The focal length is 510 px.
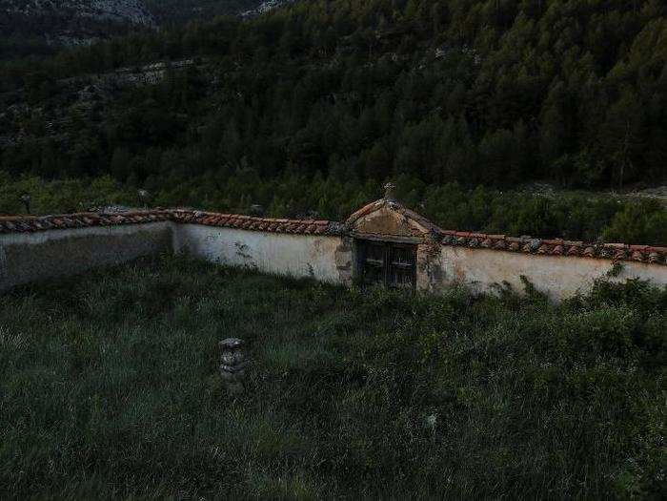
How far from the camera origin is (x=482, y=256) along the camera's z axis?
829cm

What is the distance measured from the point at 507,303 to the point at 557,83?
2913 centimetres

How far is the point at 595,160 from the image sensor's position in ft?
92.2

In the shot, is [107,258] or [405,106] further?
[405,106]

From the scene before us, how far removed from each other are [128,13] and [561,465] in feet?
286

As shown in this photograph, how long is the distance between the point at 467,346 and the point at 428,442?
2084 millimetres

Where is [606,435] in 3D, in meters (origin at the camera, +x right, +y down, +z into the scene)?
(2.27, 1.54, 4.27)

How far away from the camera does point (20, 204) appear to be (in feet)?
62.3

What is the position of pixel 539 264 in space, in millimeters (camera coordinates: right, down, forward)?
(3172, 220, 7883)

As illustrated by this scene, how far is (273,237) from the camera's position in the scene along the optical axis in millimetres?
10031

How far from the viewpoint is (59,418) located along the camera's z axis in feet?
13.3

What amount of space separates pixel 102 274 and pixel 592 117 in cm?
2914

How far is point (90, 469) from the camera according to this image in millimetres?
3414

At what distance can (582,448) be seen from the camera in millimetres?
4074

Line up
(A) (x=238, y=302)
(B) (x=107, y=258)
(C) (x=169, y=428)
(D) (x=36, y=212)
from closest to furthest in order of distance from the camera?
(C) (x=169, y=428)
(A) (x=238, y=302)
(B) (x=107, y=258)
(D) (x=36, y=212)

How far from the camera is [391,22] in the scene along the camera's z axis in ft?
166

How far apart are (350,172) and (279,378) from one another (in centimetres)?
2411

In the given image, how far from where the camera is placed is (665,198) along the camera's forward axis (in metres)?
24.1

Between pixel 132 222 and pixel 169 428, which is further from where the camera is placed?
pixel 132 222

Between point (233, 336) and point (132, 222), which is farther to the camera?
point (132, 222)

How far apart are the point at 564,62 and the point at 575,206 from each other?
22.6 meters

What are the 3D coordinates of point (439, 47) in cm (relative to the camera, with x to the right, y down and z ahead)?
(930, -1777, 4488)

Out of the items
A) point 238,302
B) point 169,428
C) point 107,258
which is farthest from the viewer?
point 107,258
